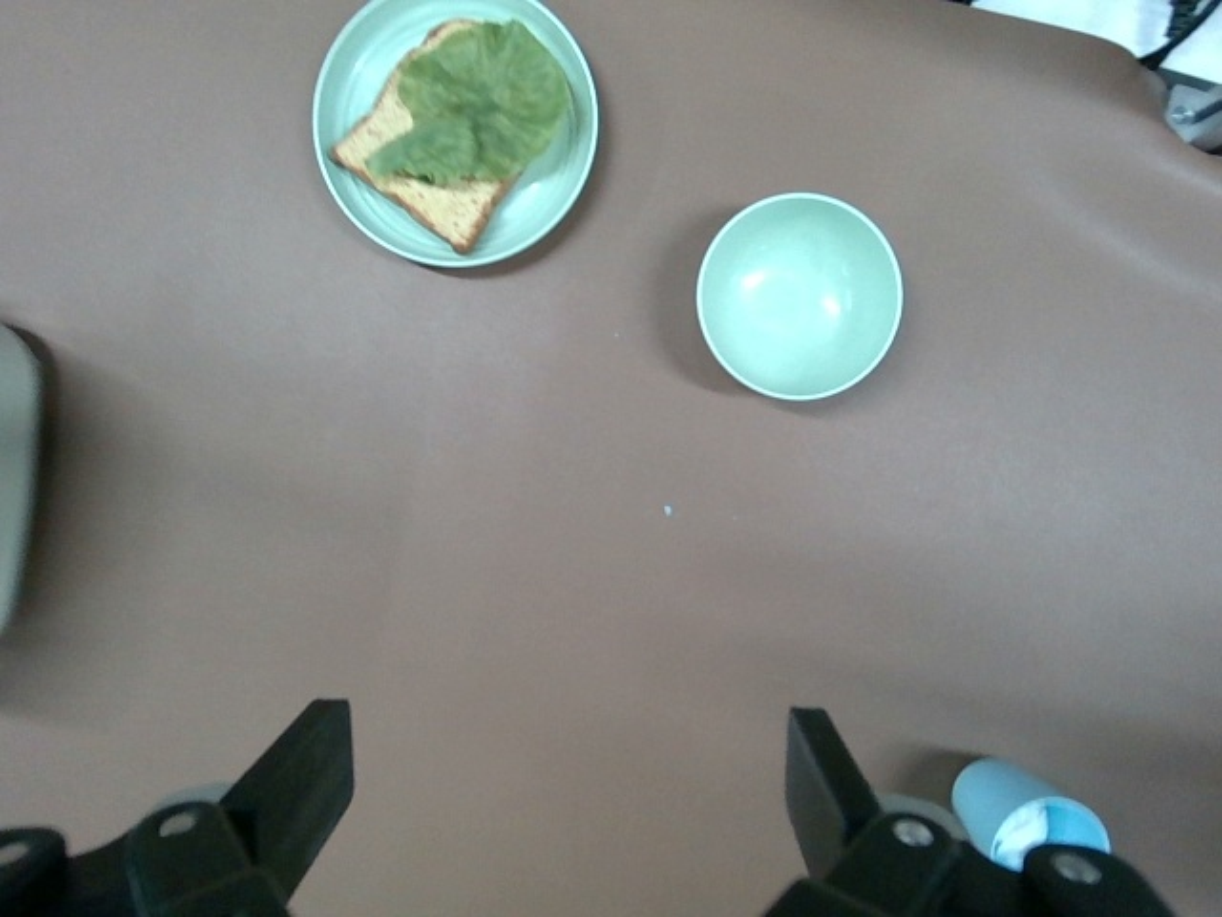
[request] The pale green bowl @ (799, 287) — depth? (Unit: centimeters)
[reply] ~52.3 cm
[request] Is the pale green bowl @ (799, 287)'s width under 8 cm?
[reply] no
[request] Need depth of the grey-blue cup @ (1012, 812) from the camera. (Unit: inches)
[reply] ~18.5 in
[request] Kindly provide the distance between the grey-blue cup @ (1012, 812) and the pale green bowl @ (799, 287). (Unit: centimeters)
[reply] ~37.3 cm
